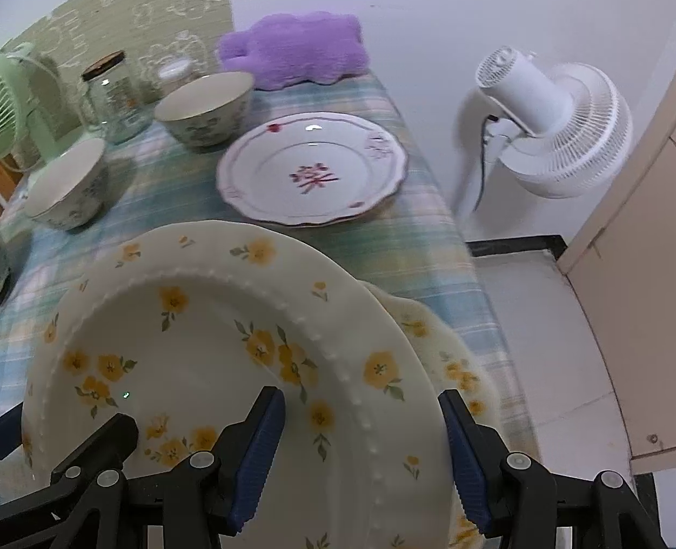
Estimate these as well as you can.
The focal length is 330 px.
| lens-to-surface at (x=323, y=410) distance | 109 mm |
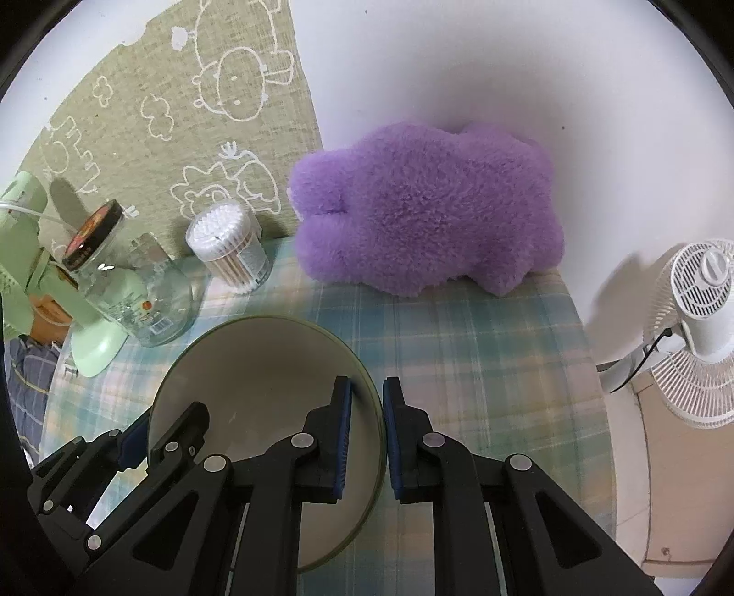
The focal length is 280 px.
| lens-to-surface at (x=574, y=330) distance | 186 mm |
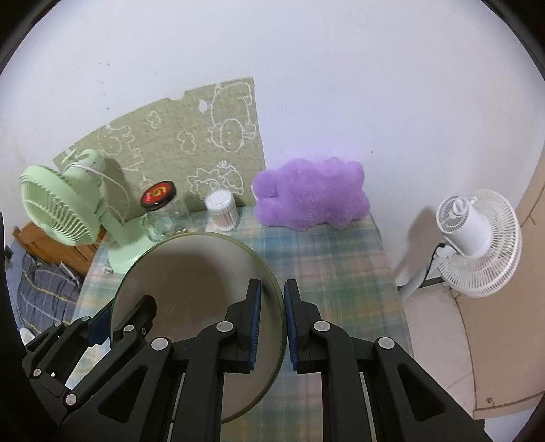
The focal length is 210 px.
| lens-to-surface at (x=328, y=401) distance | 44 mm |
